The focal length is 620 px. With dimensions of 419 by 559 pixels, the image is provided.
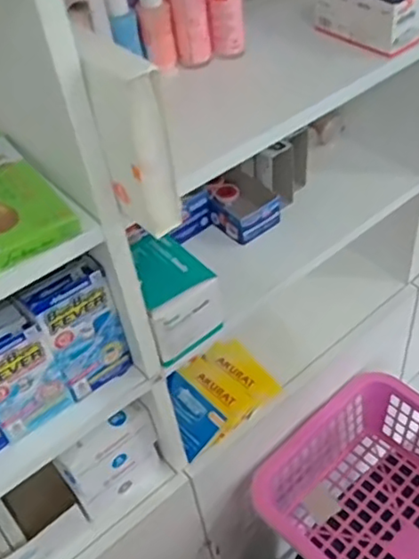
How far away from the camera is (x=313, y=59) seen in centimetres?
75.1

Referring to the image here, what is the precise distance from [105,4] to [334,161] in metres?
0.445

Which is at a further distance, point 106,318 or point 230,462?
point 230,462

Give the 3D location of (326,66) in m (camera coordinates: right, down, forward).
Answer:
(0.143, -0.259, 0.745)

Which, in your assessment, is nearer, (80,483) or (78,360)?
(78,360)

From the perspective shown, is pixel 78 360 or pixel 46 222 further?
pixel 78 360

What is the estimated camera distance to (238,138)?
3.017 feet

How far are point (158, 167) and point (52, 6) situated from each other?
0.126 meters

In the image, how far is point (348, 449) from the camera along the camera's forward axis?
105.9 centimetres

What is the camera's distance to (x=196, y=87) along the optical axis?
88.8cm

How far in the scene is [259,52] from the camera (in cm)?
79.2

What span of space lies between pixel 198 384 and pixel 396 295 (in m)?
0.393

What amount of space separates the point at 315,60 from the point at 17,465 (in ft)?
1.867

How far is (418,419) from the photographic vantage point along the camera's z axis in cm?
98.4

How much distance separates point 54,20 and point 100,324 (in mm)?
299

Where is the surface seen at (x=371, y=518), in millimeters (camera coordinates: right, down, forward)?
(261, 385, 974)

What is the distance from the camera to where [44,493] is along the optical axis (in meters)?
0.816

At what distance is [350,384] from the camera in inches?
39.15

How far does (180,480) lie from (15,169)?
47.3 centimetres

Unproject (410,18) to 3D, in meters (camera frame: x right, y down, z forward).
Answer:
(0.220, -0.286, 0.664)

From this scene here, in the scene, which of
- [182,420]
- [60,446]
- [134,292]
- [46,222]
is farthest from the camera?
[182,420]

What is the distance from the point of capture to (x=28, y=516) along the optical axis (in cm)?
80.7

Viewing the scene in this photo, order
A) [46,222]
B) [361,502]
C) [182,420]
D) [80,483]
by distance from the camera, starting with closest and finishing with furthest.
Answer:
[46,222] → [80,483] → [182,420] → [361,502]
